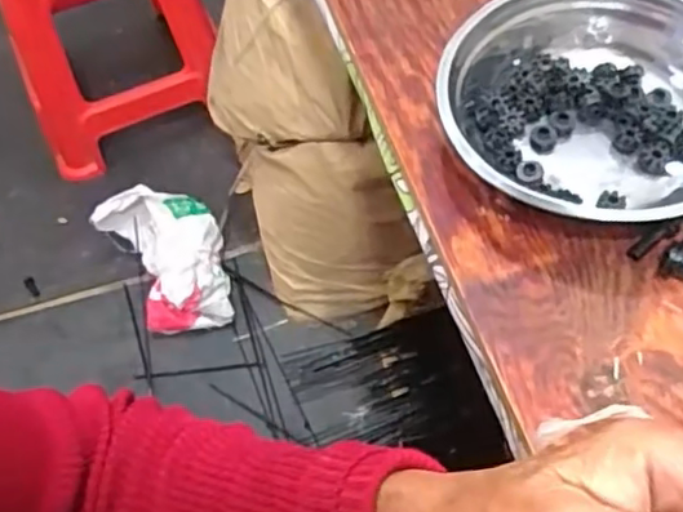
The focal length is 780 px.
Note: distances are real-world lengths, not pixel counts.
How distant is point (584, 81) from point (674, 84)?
6.7 centimetres

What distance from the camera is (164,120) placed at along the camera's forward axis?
1.64 m

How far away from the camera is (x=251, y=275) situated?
4.757 ft

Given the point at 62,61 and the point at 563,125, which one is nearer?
the point at 563,125

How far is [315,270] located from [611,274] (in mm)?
803

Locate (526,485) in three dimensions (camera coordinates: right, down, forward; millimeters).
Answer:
(54, 67, 229)

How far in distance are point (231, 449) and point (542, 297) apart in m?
0.26

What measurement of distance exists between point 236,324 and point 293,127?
16.74 inches

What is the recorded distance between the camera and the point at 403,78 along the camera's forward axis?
0.64 m

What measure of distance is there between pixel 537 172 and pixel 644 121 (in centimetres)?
9.2

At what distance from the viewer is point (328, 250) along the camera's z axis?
123.7 centimetres

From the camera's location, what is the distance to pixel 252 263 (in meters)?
1.45

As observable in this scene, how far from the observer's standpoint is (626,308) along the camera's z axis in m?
0.51

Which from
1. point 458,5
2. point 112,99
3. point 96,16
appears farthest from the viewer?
point 96,16

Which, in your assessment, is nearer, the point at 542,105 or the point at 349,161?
the point at 542,105

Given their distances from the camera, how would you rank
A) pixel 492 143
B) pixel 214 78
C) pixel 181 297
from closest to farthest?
pixel 492 143 < pixel 214 78 < pixel 181 297

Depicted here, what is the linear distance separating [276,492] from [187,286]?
1.04m

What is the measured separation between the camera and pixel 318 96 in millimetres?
1033

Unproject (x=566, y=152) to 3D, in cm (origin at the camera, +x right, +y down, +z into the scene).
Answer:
(16.9, -7.8, 58.1)

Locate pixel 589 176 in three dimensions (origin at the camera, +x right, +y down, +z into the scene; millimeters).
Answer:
(180, -58, 562)

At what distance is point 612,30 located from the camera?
595 mm

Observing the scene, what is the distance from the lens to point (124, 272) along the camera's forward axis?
4.674 feet

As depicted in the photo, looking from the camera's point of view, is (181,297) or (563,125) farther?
(181,297)
